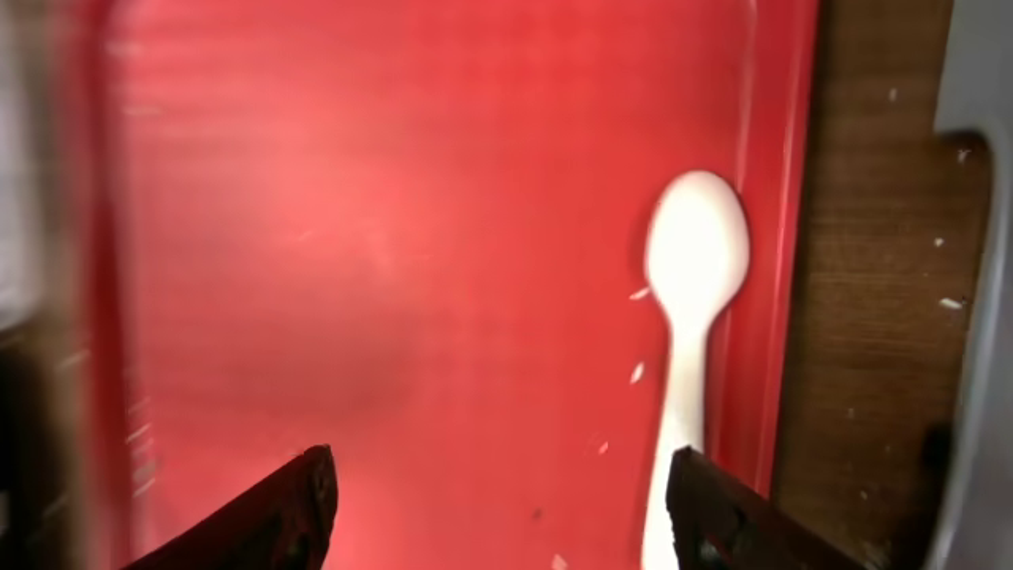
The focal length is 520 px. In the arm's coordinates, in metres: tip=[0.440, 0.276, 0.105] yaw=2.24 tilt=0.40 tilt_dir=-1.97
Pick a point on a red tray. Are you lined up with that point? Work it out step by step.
Red tray: pixel (374, 173)
Going straight down, the gripper lands at: (557, 353)
Error right in the image ≈ -0.075 m
Error up in the image ≈ 0.070 m
Image right, in the arm's axes = (cos(yaw), sin(yaw)) = (cos(2.24), sin(2.24)) = (-0.620, 0.784)
Image up, in the arm's axes = (-sin(yaw), cos(yaw)) = (-0.784, -0.620)
Move = error right × image right + error up × image up = -0.075 × (-0.620, 0.784) + 0.070 × (-0.784, -0.620) = (-0.008, -0.102) m
Goal = tip + move = (0.440, 0.276) + (-0.008, -0.102) = (0.432, 0.174) m
Length of the move = √((-0.008)² + (-0.102)²) = 0.102 m
Lined up (within 0.02 m)? 0.102 ≥ 0.02, so no
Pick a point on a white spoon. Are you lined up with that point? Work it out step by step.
White spoon: pixel (698, 239)
Going straight down, the gripper lands at: (557, 353)
Error right in the image ≈ 0.049 m
Error up in the image ≈ 0.044 m
Image right, in the arm's axes = (cos(yaw), sin(yaw)) = (cos(2.24), sin(2.24)) = (-0.620, 0.784)
Image up, in the arm's axes = (-sin(yaw), cos(yaw)) = (-0.784, -0.620)
Move = error right × image right + error up × image up = 0.049 × (-0.620, 0.784) + 0.044 × (-0.784, -0.620) = (-0.065, 0.011) m
Goal = tip + move = (0.440, 0.276) + (-0.065, 0.011) = (0.375, 0.287) m
Length of the move = √((-0.065)² + 0.011²) = 0.066 m
Lined up (within 0.02 m)? 0.066 ≥ 0.02, so no
